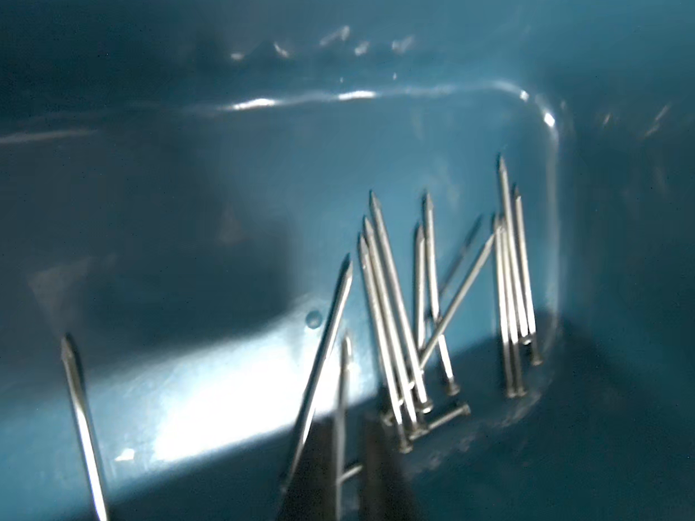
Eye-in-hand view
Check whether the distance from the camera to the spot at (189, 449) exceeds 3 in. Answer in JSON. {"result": true}
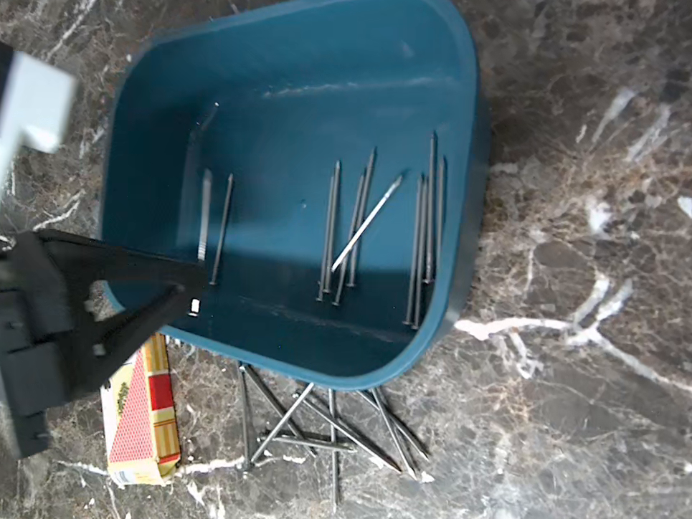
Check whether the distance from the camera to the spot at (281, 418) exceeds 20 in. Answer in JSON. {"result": false}
